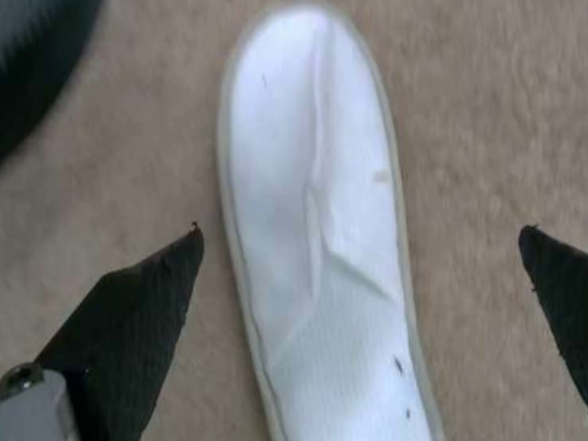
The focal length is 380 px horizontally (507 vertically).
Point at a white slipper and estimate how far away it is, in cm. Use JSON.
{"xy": [308, 154], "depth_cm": 21.3}
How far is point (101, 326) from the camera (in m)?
0.078
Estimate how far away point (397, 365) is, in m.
0.195
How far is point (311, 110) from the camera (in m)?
0.220
